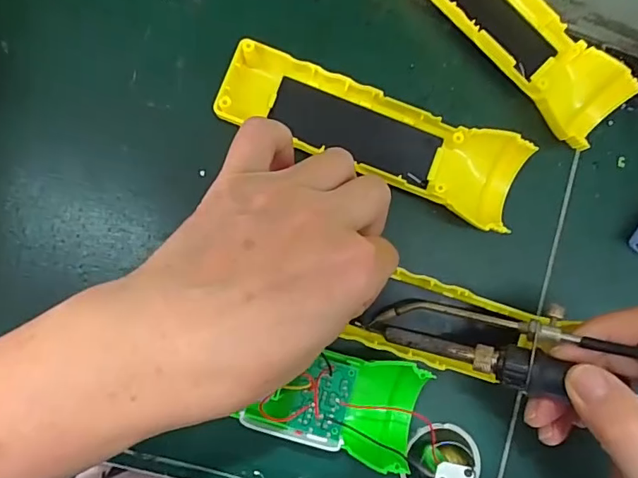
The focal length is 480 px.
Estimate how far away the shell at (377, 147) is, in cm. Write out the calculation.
Opposite edges: (220, 84), (511, 185)
Physical span ≈ 16.3 cm
Span in pixels = √((511 - 220)² + (185 - 84)²) = 308 px
Depth = focal length × physical span / span in pixels = 480 × 16.3 / 308 = 25.4 cm
